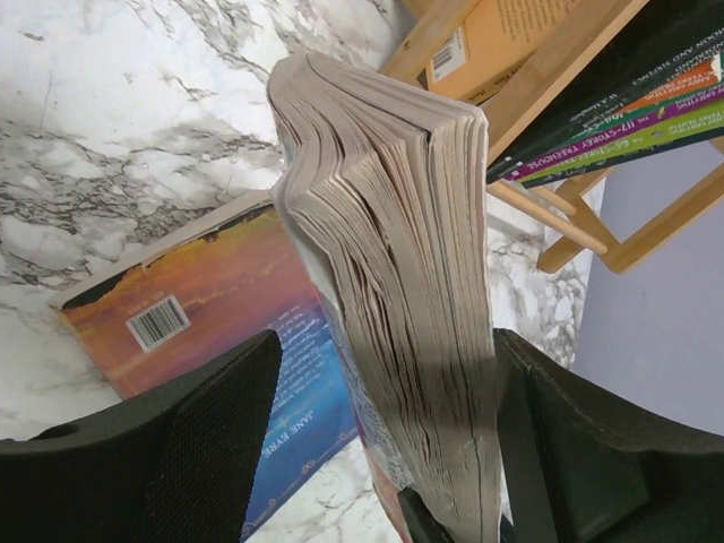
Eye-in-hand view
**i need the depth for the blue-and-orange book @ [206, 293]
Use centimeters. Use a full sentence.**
The range from the camera to the blue-and-orange book @ [206, 293] is 31.8cm.

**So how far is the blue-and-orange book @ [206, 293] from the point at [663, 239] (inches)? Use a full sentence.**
The Euclidean distance from the blue-and-orange book @ [206, 293] to the point at [663, 239] measures 19.7in.

